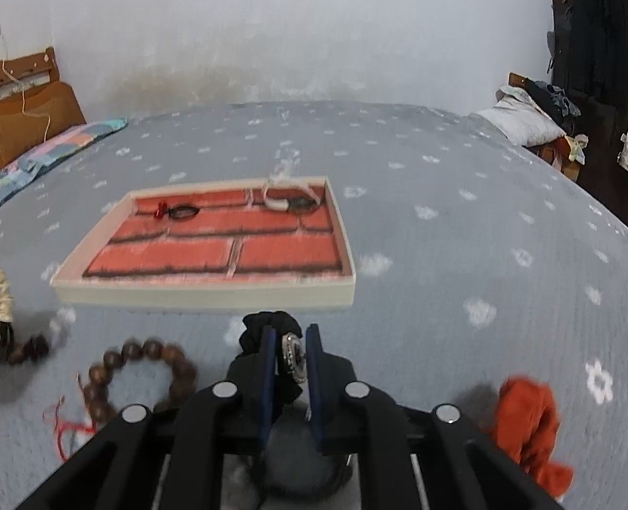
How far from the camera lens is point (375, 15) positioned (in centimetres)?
109.9

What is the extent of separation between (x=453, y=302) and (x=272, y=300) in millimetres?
175

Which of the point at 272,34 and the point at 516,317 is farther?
the point at 272,34

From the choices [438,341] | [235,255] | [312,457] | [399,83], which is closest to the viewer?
[312,457]

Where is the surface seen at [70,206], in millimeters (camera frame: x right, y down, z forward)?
(-505, -103, 462)

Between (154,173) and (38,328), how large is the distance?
1.508 ft

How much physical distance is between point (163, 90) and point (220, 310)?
1.520 metres

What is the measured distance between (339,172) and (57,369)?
530 mm

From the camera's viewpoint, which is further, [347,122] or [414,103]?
[414,103]

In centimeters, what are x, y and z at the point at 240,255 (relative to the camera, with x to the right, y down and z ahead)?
(-8.4, 0.1, 33.3)

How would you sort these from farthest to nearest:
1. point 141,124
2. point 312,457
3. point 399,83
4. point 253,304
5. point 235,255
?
point 399,83
point 141,124
point 235,255
point 253,304
point 312,457

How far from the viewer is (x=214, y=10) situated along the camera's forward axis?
3.371ft

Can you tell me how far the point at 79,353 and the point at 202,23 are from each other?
154.1cm

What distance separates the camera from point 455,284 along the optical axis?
11.43 inches

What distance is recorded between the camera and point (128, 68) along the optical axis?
1.129m

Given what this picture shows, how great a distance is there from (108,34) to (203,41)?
58.5 centimetres

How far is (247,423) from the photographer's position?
64 mm

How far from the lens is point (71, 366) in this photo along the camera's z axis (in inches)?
7.41

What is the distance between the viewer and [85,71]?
106.6 centimetres

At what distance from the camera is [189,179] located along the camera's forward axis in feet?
1.750

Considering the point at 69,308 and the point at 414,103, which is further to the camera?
the point at 414,103

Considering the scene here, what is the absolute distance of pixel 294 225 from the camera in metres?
0.388

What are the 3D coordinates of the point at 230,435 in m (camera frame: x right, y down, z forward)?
(-0.019, 0.044, 0.060)
